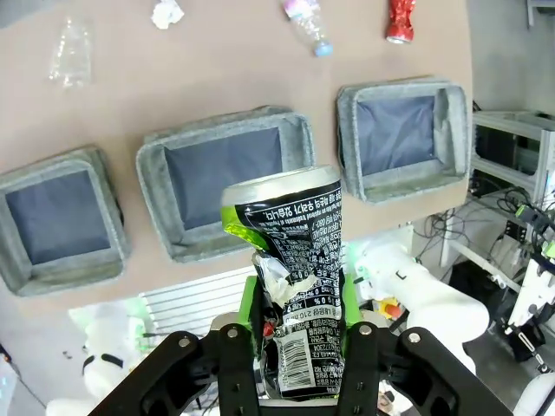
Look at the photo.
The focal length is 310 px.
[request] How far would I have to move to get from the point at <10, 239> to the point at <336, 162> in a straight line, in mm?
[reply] Just about 694 mm.
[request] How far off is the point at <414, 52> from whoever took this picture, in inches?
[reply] Maybe 22.8 in.
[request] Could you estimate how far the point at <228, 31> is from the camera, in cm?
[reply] The point at <228, 31> sits about 47.3 cm away.
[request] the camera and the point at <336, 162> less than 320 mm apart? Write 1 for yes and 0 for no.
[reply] 0
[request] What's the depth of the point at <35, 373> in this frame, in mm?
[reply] It's roughly 1550 mm from the lens.
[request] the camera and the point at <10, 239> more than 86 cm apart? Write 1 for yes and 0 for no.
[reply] 0
